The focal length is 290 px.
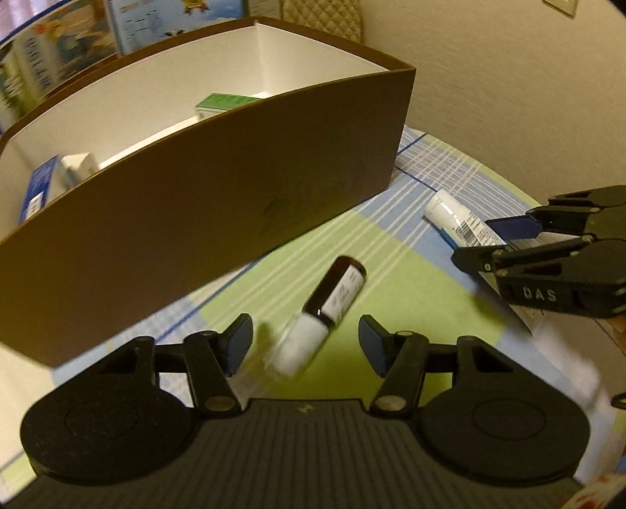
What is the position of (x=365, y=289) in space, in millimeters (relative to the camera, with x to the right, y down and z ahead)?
(42, 28, 201)

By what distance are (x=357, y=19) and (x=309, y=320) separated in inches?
31.19

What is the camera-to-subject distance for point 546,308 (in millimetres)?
105

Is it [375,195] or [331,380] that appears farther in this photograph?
[375,195]

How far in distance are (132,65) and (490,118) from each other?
0.797m

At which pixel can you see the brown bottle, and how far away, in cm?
(325, 313), 16.8 cm

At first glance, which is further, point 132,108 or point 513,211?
point 132,108

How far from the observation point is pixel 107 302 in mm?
153

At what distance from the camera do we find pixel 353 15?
1.892 feet

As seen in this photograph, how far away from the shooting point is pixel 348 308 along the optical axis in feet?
0.632

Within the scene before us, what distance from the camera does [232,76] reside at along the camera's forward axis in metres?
0.325

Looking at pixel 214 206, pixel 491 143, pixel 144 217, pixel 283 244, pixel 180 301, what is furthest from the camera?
pixel 491 143

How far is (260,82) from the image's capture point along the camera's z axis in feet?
1.160

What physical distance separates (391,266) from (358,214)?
0.179 ft

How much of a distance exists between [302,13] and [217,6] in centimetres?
33.7

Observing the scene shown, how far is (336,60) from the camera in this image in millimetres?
220

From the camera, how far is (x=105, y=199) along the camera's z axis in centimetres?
10.9

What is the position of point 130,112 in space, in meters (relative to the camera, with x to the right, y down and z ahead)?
(-0.212, -0.165, 0.279)
